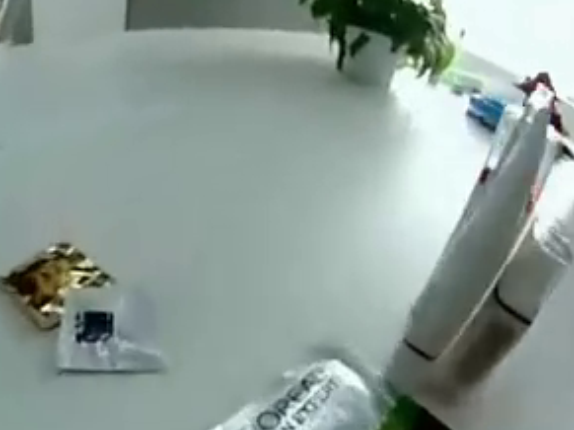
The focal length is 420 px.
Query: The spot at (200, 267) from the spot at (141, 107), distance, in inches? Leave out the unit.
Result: 12.9
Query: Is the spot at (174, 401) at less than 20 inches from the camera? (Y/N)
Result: Y
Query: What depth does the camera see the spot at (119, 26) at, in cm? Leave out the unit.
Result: 262.3
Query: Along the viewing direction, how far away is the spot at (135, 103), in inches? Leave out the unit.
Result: 20.9
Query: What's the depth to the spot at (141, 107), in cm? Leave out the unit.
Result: 52.5
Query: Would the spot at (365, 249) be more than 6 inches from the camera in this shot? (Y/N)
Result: Y
